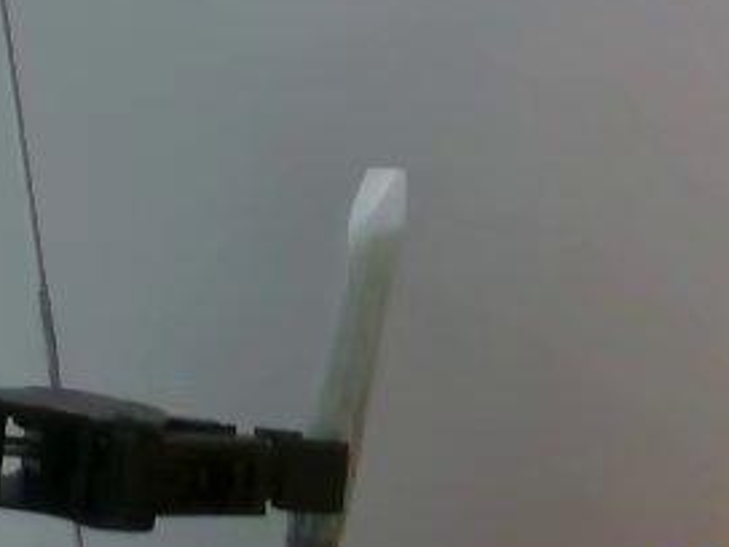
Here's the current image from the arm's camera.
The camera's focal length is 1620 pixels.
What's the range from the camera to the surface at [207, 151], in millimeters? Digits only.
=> 664
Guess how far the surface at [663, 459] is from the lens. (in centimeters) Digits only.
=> 57.1
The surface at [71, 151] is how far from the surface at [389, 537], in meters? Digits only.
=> 0.221
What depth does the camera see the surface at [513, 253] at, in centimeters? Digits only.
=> 59.1
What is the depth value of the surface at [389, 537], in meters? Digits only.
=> 0.638
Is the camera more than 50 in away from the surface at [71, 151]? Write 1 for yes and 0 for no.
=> 0
